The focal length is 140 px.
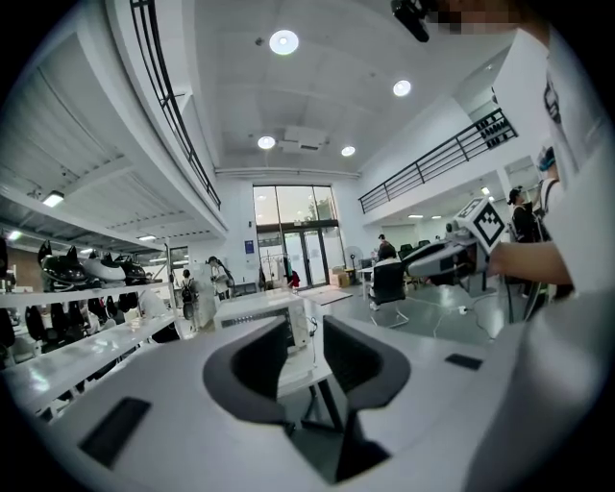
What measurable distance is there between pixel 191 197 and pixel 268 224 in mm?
3200

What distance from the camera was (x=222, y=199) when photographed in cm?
449.5

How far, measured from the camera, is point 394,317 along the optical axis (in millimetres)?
1981

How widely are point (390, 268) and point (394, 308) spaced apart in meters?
1.137

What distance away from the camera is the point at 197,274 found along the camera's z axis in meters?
3.556

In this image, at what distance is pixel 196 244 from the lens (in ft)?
13.151

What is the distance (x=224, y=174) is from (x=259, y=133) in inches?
72.71

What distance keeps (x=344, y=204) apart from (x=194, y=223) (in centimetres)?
547.9

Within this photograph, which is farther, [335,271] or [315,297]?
[335,271]

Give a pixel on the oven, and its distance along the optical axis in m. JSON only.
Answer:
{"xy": [257, 310], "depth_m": 0.587}

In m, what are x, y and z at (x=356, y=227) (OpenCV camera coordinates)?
(2.211, -0.796, 5.973)

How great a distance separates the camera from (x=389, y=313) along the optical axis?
216.4 cm

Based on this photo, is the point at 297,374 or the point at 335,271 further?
the point at 335,271

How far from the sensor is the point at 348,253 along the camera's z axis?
17.437ft

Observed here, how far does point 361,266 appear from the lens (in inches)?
201.80

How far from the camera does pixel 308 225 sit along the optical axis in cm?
555.3

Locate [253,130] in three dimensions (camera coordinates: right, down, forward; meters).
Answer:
(-1.653, -3.677, 3.728)

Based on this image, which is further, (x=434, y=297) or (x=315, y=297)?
(x=315, y=297)
